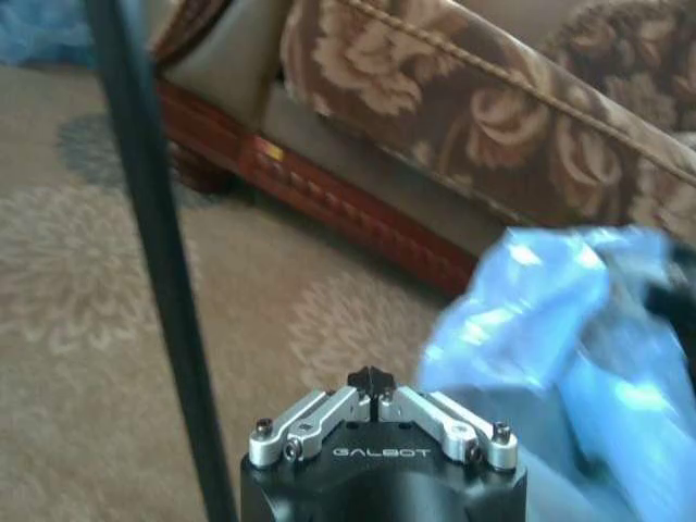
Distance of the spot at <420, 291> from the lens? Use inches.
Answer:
35.3 inches
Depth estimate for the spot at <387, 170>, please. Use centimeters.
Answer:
73.2 centimeters
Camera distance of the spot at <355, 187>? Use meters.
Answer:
0.754 meters
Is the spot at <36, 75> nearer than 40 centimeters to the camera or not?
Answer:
No
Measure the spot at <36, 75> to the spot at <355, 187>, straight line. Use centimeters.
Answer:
80.6 centimeters
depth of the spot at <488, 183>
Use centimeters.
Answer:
64.1 centimeters
